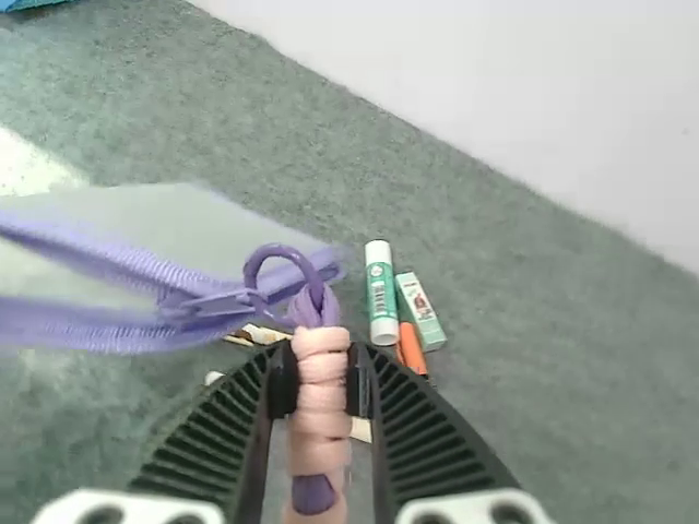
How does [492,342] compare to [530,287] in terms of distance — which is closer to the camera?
[492,342]

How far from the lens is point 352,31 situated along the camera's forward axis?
1.556 feet

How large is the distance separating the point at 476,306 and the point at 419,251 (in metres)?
0.064

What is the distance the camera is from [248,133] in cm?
44.0

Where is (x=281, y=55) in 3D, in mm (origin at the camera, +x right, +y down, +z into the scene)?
(-84, -218, 520)

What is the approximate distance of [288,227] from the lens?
1.271 ft

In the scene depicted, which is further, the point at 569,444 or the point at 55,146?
the point at 55,146

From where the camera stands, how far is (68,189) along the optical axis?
36.1 cm

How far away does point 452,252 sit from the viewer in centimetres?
41.6

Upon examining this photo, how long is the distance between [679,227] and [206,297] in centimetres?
45.1

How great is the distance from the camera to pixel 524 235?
45.1cm

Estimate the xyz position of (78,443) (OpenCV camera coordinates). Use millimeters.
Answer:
(-154, 99, 269)

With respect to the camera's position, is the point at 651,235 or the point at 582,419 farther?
the point at 651,235

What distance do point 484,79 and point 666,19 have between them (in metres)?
0.144

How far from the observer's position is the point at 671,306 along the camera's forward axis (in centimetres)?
44.1

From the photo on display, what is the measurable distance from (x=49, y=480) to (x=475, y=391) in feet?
0.849

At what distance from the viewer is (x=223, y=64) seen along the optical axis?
486mm

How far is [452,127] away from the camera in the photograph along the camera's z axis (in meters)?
0.492

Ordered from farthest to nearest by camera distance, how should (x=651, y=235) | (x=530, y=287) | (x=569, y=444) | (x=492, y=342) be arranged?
(x=651, y=235), (x=530, y=287), (x=492, y=342), (x=569, y=444)

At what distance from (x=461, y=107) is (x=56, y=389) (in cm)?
39.9

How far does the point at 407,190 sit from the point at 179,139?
202 millimetres

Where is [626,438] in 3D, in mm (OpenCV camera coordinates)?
(188, 124, 350)

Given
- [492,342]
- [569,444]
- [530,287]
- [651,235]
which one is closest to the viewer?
[569,444]
